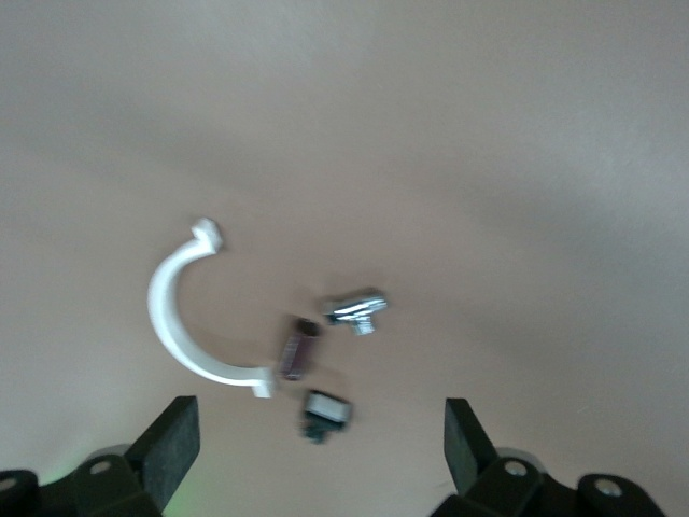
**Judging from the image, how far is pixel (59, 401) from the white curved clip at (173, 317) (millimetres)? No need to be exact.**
approximately 219 millimeters

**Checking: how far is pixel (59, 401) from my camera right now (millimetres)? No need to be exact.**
approximately 520 millimeters

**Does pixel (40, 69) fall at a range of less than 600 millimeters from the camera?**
yes

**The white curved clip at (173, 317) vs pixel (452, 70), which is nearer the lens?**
pixel (452, 70)

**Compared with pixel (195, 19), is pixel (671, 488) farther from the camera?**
yes

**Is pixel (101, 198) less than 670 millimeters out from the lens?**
yes

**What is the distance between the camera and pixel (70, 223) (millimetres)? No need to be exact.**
approximately 427 millimeters

